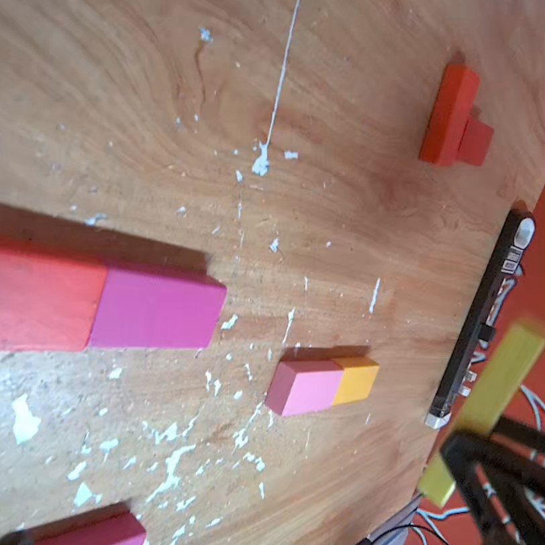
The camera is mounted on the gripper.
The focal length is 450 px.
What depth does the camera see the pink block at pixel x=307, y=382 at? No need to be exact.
28 centimetres
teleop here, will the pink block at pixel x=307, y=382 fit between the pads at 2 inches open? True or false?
true
